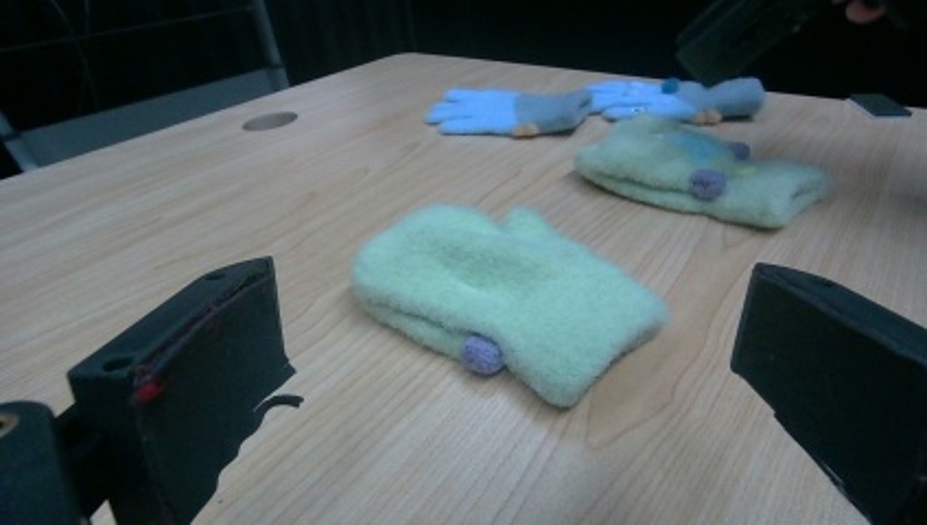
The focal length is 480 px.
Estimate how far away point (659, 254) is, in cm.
21.8
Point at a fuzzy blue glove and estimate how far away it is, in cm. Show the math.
Pixel: (475, 112)
Edges: (429, 111), (587, 114)
Size in the image = √((587 - 429)² + (114 - 111)²) = 158 px
Physical size ≈ 12.8 cm
Distance from the camera = focal length × physical size / size in the image = 480 × 12.8 / 158 = 38.9 cm
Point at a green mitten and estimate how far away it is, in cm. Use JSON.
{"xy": [493, 289], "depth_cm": 18.0}
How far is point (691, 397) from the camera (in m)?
0.15
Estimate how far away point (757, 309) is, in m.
0.08
